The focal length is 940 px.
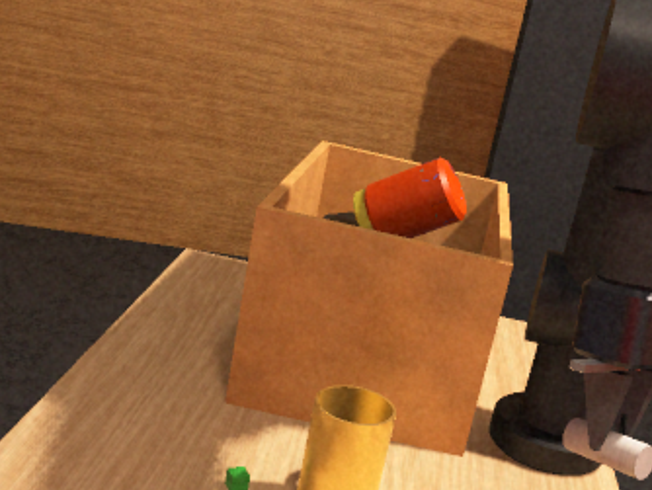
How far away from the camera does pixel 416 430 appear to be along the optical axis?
0.987m

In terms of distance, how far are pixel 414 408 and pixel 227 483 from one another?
0.221 meters

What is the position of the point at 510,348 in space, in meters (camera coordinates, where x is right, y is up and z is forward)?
(0.259, -0.146, 1.301)

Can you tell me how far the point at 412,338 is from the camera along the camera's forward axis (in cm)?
95.9

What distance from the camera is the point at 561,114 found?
8.834ft

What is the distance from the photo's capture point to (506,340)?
1327mm

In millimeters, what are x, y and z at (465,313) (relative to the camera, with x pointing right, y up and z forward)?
(141, -69, 941)

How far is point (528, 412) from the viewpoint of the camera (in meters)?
1.011

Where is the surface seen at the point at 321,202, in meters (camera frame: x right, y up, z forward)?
(-0.005, 0.059, 1.318)

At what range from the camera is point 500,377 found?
1.200 metres

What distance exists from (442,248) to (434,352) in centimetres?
11.1

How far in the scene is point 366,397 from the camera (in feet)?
2.804

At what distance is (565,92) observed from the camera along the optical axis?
2.674 meters

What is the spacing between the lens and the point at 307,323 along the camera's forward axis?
0.973m
